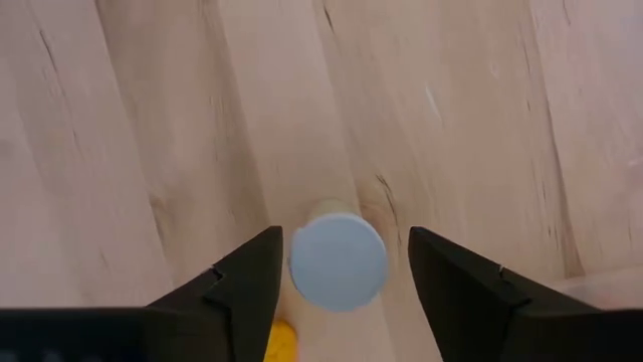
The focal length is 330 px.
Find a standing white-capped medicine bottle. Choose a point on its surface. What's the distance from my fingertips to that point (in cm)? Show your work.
Where the fingertips would meet: pixel (351, 239), depth ≈ 10.9 cm
Standing white-capped medicine bottle: pixel (338, 261), depth ≈ 8.5 cm
Forward = object depth - fingertip depth = 8.5 - 10.9 = -2.4 cm
Right of the fingertips ≈ -0.6 cm
Down from the fingertips ≈ 0.2 cm
Distance = sqrt(forward^2 + right^2 + down^2) = sqrt((-2.4)^2 + (-0.6)^2 + 0.2^2) = 2.5 cm
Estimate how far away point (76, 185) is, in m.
0.144
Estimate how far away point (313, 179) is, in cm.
14.4
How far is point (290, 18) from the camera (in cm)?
14.0
